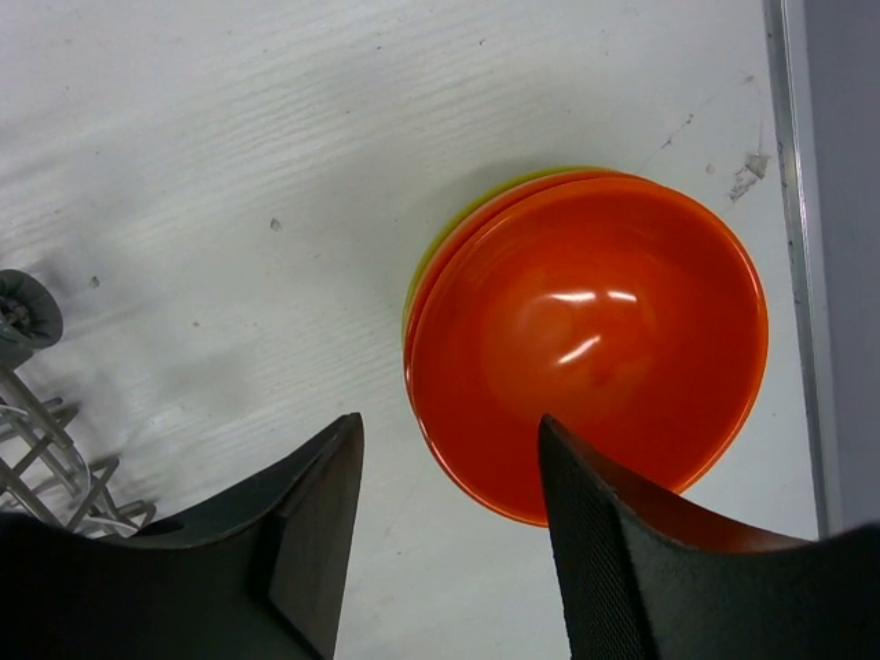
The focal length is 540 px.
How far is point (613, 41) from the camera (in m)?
0.206
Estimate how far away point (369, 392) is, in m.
0.250
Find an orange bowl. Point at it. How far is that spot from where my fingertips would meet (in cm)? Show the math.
Where the fingertips would meet: pixel (446, 403), depth ≈ 14.9 cm
Orange bowl: pixel (602, 308), depth ≈ 20.3 cm
Forward = object depth − fingertip depth = 20.3 − 14.9 = 5.4 cm
Right of the fingertips ≈ 5.8 cm
Down from the fingertips ≈ -2.9 cm
Distance = √(forward² + right² + down²) = √(5.4² + 5.8² + (-2.9)²) = 8.4 cm
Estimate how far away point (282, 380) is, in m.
0.241
